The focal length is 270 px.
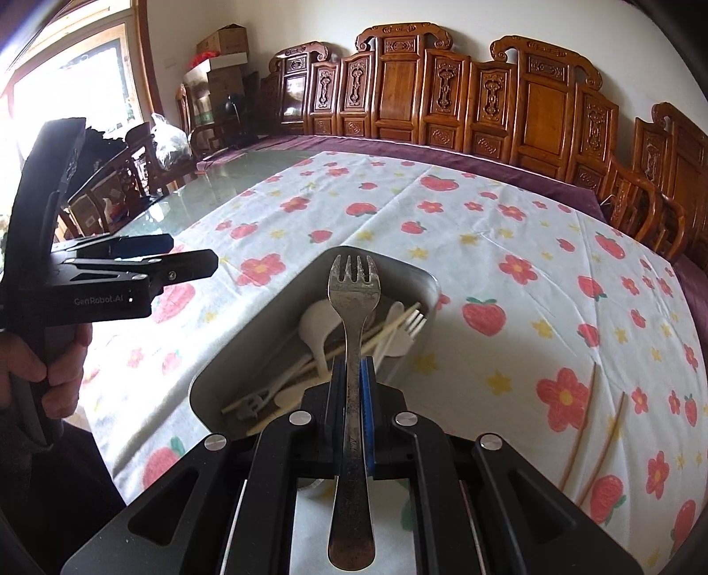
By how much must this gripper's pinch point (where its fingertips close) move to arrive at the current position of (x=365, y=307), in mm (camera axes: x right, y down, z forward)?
(5, -32, 6)

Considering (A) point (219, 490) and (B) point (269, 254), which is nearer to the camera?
(A) point (219, 490)

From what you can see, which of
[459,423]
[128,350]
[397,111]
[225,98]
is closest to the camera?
[459,423]

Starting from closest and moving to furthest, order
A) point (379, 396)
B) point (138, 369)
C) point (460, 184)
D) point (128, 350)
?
point (379, 396) → point (138, 369) → point (128, 350) → point (460, 184)

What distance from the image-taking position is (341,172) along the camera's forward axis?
572 millimetres

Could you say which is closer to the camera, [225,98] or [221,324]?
[221,324]

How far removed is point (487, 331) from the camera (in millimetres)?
249

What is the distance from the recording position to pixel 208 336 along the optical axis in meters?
0.272

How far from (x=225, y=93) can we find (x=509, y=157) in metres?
1.788

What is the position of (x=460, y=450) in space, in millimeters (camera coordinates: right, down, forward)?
(33, 46, 69)

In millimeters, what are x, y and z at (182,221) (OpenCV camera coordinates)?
(-377, -171, 503)

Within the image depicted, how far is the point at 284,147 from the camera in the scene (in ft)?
4.045

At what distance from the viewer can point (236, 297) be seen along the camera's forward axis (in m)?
0.313

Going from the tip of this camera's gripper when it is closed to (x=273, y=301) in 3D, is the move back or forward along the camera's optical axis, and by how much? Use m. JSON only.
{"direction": "forward", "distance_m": 0.098}

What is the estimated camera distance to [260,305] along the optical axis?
298 mm

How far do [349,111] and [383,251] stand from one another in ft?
4.231

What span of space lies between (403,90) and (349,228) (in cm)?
112.7

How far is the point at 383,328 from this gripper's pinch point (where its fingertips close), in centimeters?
12.5

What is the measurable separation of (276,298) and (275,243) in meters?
0.182

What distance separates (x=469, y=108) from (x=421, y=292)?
1151mm

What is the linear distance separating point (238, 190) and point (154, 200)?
81.7 centimetres

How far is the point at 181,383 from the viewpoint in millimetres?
230

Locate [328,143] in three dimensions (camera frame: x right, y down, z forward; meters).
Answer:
(-0.117, -0.775, 1.199)

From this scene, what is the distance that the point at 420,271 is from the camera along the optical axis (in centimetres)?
23.9

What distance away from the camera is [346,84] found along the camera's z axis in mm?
1146

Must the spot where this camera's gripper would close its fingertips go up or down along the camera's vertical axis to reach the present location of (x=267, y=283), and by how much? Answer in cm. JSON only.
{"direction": "up", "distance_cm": 5.5}

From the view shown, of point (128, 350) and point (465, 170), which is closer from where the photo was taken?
point (128, 350)
